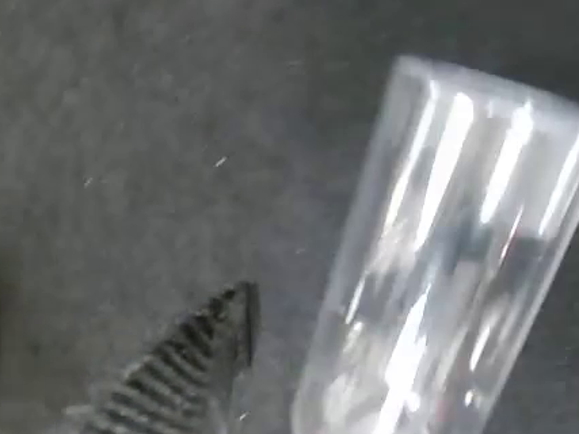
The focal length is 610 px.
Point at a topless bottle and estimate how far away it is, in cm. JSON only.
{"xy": [449, 294], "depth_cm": 16.1}
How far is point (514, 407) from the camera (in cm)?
16.8
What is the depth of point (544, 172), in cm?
15.1
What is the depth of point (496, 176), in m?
0.152
